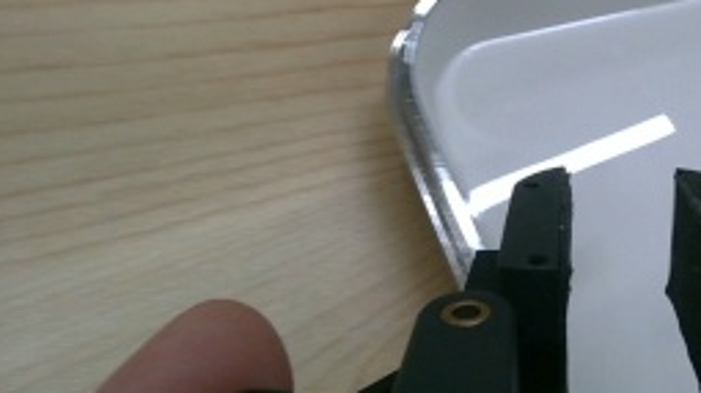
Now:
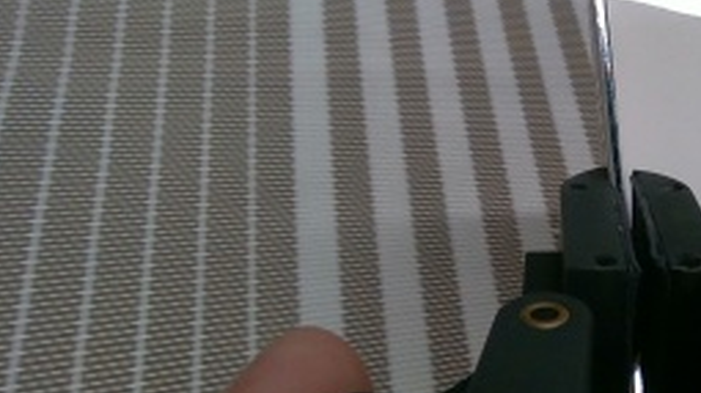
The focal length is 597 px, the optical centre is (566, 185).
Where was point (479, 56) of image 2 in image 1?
out of view
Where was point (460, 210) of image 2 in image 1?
out of view
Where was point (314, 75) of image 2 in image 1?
out of view
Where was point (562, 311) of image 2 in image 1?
on the gripper
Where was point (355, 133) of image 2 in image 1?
out of view
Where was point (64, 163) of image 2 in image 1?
out of view
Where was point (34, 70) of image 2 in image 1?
out of view
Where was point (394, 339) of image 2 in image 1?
out of view
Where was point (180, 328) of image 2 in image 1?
out of view
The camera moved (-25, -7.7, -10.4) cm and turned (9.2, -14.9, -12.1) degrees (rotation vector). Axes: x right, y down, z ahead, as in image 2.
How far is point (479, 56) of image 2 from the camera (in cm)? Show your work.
Same point in image 1: out of view, so can't triangulate
Depth by eye ~ 22.8 cm
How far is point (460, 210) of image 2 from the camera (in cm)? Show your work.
Same point in image 1: out of view, so can't triangulate
Depth by eye ~ 19.5 cm
